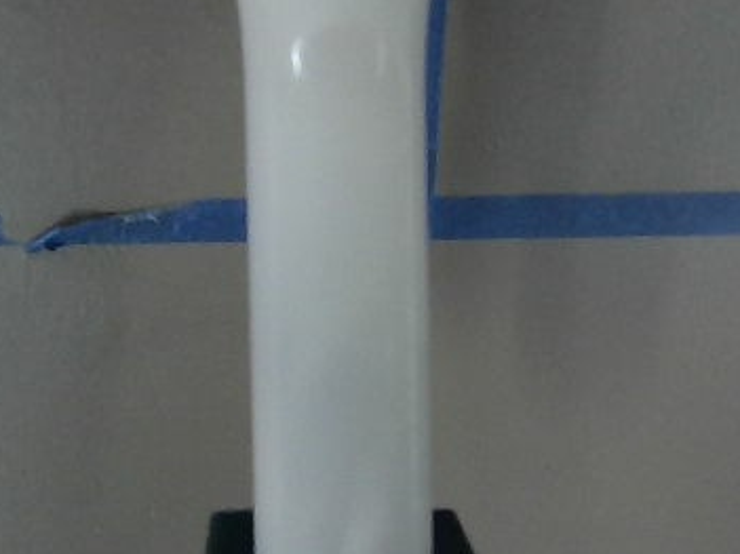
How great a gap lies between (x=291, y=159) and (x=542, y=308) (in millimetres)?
100

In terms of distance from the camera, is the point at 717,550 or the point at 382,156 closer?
the point at 382,156

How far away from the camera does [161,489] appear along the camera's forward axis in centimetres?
22.8

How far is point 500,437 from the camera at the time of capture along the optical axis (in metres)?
0.231

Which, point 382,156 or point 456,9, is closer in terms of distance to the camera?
point 382,156

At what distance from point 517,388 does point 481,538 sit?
1.70 inches

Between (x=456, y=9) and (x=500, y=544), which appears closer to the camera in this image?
(x=456, y=9)

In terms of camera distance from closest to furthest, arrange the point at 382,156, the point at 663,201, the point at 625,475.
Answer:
1. the point at 382,156
2. the point at 663,201
3. the point at 625,475

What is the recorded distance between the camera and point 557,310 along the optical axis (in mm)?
217

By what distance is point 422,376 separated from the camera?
0.141 m

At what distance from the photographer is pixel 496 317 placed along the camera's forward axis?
216 millimetres

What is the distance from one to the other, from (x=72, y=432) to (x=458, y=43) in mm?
120

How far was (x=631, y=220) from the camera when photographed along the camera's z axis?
0.685 feet

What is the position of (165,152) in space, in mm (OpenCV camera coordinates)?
(-40, -25, 190)

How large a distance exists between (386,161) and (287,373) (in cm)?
3.2

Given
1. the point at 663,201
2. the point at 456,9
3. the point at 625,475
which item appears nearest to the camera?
the point at 456,9

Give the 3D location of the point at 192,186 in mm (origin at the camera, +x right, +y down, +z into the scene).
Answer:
(-36, -18, 194)

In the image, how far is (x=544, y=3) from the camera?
0.605 ft

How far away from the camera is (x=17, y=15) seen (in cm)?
17.4

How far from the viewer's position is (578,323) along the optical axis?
0.719 feet

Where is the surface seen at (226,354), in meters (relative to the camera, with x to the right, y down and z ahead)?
(-0.031, 0.017, 0.213)

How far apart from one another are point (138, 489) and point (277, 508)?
10.0 centimetres

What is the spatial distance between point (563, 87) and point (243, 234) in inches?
2.74
